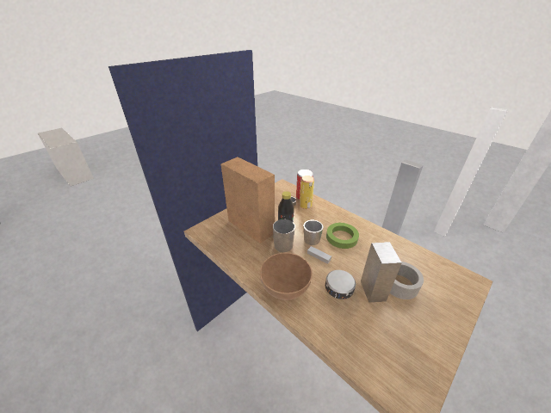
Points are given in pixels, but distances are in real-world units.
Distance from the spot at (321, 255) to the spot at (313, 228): 4.8 inches
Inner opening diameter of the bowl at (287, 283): 5.6 inches
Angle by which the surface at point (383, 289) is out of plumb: 0 degrees
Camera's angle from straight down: 54 degrees
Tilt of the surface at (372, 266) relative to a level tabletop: 90 degrees
